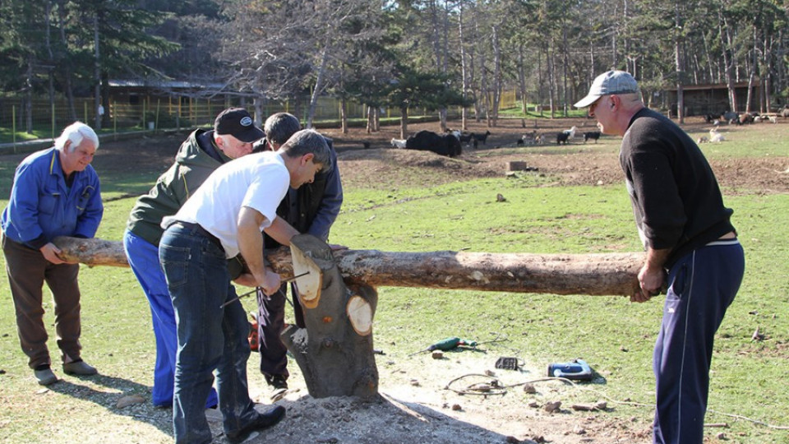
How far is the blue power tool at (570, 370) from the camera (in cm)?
557.0
